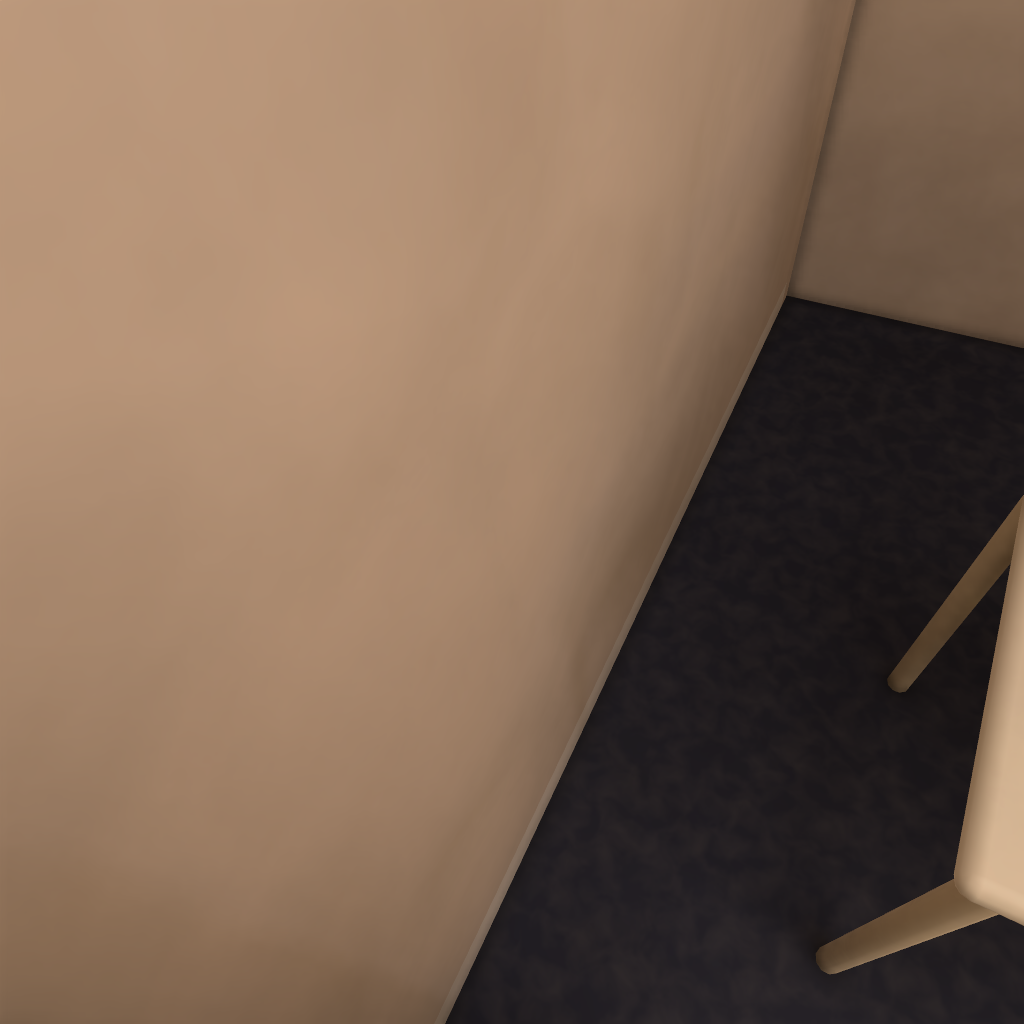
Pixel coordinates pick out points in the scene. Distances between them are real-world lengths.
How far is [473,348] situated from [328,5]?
0.245 metres

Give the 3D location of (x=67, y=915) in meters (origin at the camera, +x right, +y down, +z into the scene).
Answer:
(-0.210, 0.191, 0.358)

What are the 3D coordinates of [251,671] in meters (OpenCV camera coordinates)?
(-0.147, 0.090, 0.426)

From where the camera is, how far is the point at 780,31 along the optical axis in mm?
1049

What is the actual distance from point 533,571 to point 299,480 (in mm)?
463

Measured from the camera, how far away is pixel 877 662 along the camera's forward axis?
1490mm

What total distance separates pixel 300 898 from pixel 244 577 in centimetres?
32.3

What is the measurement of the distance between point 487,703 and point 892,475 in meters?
1.308

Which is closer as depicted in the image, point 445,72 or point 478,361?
point 445,72

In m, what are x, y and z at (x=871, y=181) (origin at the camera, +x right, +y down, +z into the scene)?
(0.853, -0.784, 1.793)

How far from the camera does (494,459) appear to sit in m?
0.639

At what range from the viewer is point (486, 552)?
27.31 inches

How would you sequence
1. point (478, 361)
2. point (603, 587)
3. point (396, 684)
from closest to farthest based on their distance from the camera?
1. point (478, 361)
2. point (396, 684)
3. point (603, 587)

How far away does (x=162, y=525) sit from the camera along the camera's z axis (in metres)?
0.331

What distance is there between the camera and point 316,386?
395 mm

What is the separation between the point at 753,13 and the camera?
90.0 cm

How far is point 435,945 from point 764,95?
4.147 ft

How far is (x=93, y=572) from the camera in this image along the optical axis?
30.6 centimetres

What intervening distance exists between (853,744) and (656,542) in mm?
519

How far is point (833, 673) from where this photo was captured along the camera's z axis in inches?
58.51

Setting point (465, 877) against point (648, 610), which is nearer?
point (465, 877)

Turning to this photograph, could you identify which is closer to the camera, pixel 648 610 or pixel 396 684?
pixel 396 684

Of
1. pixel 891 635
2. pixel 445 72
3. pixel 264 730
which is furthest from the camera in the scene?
pixel 891 635
